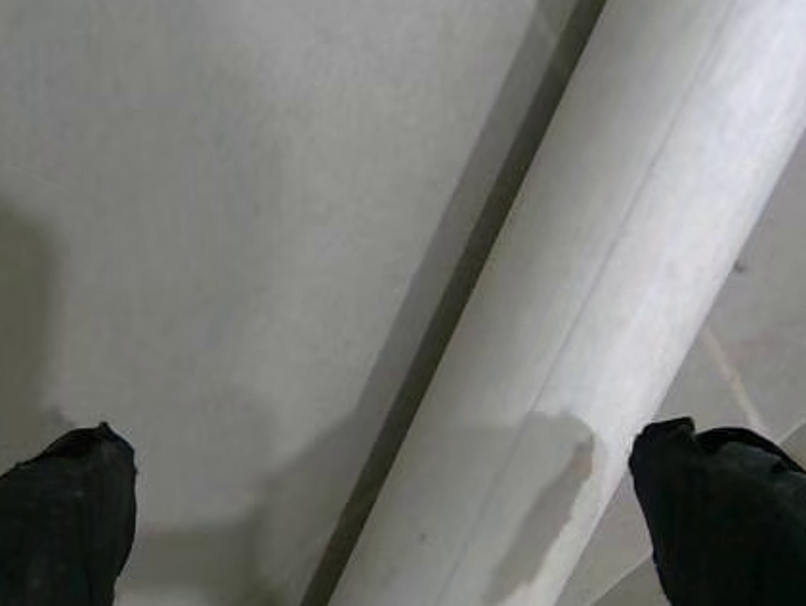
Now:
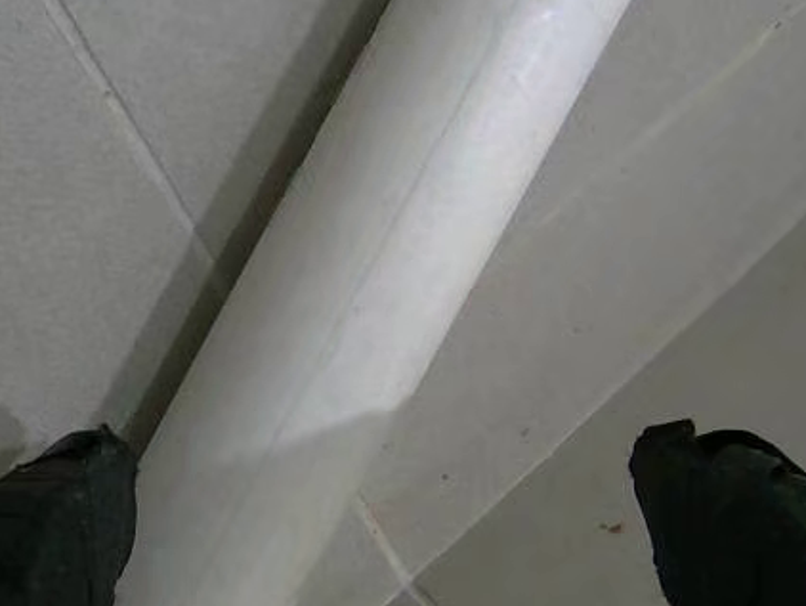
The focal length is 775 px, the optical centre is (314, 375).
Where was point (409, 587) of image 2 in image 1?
hidden
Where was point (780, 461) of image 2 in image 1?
on the gripper
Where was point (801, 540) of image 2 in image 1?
on the gripper
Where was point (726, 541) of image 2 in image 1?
on the gripper
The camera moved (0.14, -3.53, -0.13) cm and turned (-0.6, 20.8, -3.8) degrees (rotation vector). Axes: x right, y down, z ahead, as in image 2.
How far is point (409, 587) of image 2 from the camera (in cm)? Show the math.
Match in image 1: hidden, so can't triangulate
Depth ≈ 25.7 cm
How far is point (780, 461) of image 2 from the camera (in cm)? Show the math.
Match in image 1: it moves with the camera, so can't triangulate
Depth ≈ 8.0 cm
